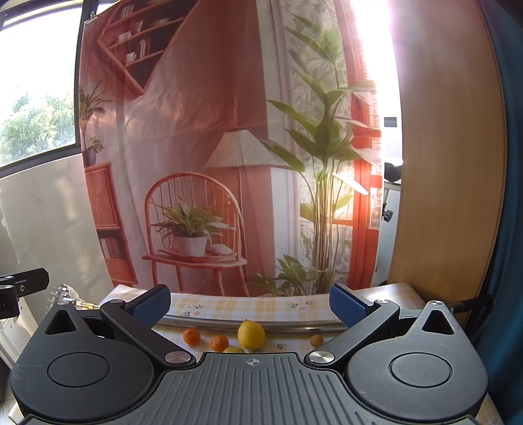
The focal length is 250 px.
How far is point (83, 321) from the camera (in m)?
0.065
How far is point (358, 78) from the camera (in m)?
0.622
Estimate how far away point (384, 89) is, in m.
0.615
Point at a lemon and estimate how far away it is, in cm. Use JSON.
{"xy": [251, 334], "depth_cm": 44.6}
